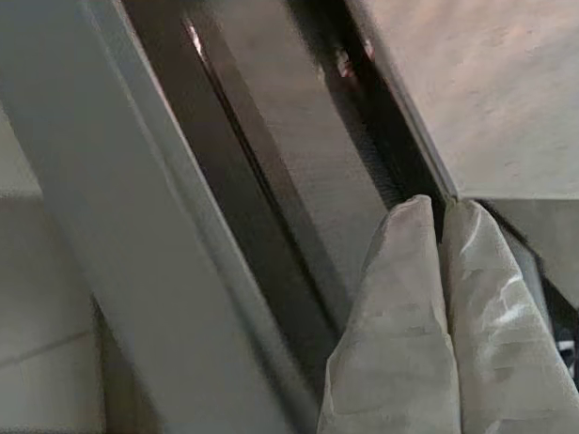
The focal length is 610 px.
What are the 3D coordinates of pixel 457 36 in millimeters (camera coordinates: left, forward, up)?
(-93, 329, 100)

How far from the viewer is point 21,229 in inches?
47.43

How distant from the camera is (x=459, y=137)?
0.338 meters

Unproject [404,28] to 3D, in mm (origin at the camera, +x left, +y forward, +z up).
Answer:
(-65, 340, 106)

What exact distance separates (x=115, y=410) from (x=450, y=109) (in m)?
1.193

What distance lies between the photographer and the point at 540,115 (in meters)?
0.318

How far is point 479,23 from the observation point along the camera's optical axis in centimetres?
32.4

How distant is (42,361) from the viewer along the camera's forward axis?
1.197 m

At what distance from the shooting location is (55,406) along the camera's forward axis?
1206 millimetres

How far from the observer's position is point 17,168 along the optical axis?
47.4 cm

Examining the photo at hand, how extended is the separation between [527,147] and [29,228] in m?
1.089

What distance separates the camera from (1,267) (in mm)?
1154

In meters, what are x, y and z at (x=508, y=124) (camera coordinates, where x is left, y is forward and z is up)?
(-0.122, 0.326, 0.052)

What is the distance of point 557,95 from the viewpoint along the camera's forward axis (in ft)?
1.027

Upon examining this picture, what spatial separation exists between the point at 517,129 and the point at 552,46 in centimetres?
4.6

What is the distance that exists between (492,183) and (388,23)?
0.108 meters
